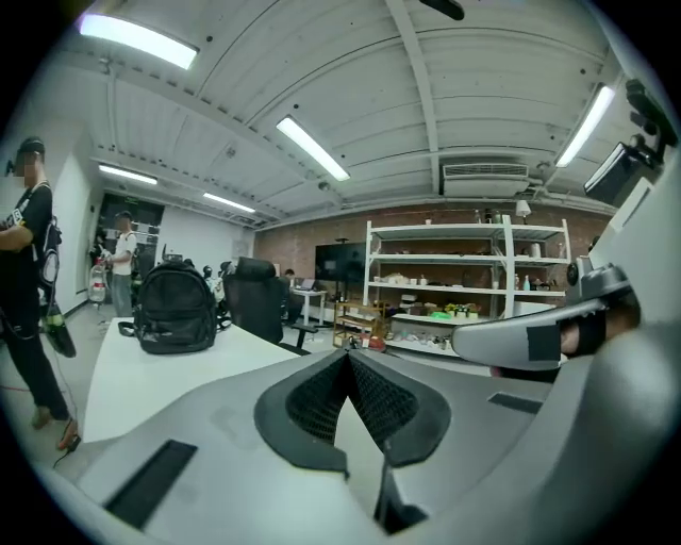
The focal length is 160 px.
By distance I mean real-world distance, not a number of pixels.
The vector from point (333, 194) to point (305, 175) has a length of 3 feet.
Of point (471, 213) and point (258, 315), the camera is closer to point (258, 315).
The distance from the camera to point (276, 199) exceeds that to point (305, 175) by 4 feet.
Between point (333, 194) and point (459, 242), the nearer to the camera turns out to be point (459, 242).
